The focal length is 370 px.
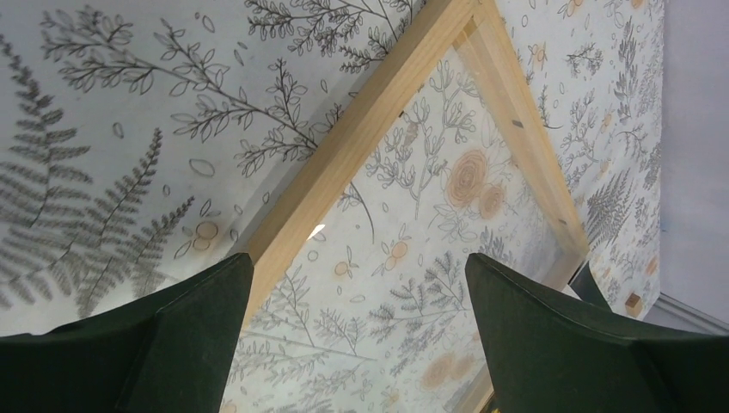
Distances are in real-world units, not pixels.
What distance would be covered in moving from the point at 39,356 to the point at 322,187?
0.120 metres

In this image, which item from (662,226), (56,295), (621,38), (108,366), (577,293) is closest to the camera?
(108,366)

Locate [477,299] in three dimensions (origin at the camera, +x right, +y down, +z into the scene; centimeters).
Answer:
(4.1, 3.3, 13.6)

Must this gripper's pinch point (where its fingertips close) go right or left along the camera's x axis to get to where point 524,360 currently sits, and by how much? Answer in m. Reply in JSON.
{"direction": "right", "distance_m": 0.044}

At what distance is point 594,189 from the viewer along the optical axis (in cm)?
37.8

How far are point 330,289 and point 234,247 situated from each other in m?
0.065

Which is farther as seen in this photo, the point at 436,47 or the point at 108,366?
the point at 436,47

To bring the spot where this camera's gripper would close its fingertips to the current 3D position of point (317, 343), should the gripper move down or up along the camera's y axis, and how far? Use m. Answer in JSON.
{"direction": "down", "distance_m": 0.060}

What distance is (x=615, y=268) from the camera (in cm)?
53.9

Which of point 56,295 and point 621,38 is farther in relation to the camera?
point 621,38

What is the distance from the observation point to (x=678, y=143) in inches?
17.17

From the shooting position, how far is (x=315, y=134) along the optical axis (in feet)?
0.538

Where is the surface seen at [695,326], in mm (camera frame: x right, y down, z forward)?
(742, 262, 826)

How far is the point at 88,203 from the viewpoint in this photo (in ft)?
0.405

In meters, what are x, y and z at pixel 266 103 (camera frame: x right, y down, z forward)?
(-0.040, -0.042, 0.145)

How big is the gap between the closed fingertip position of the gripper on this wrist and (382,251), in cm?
7.2

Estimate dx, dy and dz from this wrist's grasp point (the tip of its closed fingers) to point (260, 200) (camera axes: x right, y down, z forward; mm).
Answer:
(-44, -23, 12)

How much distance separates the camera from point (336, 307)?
0.706 feet

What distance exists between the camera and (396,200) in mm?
210

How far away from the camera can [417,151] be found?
205mm

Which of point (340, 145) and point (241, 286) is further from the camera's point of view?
point (340, 145)

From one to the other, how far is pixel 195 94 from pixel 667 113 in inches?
19.31

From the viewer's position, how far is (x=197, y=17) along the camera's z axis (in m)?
0.122

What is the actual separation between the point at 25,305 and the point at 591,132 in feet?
1.269

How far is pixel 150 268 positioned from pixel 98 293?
0.062ft

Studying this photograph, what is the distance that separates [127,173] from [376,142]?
0.100 metres

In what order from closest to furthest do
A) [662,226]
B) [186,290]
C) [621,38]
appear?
1. [186,290]
2. [621,38]
3. [662,226]
